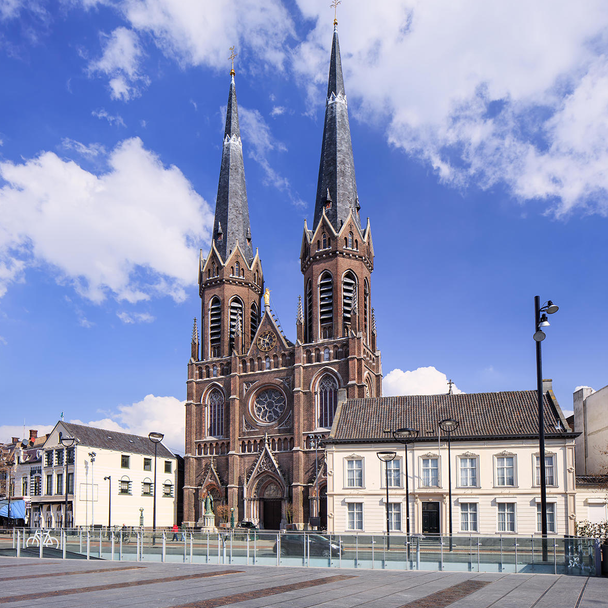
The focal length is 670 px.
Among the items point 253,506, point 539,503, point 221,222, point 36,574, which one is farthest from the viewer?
point 221,222

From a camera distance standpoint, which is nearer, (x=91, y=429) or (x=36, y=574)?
(x=36, y=574)

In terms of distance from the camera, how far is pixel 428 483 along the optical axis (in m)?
41.0

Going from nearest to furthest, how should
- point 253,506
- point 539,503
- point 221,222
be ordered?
point 539,503 → point 253,506 → point 221,222

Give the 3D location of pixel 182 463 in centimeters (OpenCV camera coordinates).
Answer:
(-1363, 1782, 7489)

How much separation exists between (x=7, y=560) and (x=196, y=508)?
4328 cm

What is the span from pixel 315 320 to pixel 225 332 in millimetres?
11292

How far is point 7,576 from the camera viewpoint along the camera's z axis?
62.6ft

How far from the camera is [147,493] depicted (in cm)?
6765

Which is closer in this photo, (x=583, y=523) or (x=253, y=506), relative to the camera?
(x=583, y=523)

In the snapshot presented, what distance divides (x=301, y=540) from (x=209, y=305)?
52.7 m

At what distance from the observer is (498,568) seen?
2152 cm

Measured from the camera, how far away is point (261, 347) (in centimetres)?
7018

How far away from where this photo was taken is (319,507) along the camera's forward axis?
60.6 m

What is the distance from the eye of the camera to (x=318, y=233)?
6978cm

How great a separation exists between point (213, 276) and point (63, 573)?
185 ft

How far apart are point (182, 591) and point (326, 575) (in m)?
5.63

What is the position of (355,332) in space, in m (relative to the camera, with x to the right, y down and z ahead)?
(4.97, 2.78, 64.63)

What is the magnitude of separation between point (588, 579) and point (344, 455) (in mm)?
24215

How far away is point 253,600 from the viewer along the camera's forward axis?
14.0 meters

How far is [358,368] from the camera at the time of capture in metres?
62.1

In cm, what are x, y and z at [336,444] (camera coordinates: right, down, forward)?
(210, 900, 4283)

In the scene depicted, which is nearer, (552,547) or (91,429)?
(552,547)
